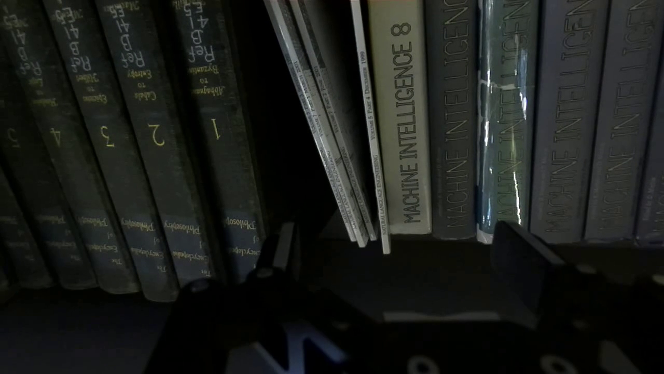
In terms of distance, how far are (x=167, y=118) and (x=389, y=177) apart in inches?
7.52

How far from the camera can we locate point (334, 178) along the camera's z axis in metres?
0.286

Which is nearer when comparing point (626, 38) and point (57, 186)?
point (626, 38)

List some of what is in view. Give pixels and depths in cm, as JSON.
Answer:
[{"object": "cream volume", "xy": [402, 119], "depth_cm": 30.0}]

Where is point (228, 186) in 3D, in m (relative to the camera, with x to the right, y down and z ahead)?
(-0.078, 0.000, 0.281)

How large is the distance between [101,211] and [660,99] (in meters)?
0.456

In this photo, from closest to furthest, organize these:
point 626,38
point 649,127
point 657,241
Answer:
point 626,38 < point 649,127 < point 657,241

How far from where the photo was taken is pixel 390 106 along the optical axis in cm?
29.7

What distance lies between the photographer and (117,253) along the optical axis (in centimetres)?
33.1

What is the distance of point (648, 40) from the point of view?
24.9cm

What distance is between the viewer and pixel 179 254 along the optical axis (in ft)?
1.008

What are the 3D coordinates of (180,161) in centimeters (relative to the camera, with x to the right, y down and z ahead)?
(-11.0, -1.9, 26.8)

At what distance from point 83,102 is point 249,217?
0.155 metres

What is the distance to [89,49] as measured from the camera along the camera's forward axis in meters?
0.252

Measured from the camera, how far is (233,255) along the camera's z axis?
308mm

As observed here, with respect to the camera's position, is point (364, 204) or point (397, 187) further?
point (397, 187)

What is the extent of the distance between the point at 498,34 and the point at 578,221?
17.4cm

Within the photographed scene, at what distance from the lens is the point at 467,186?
31.1cm
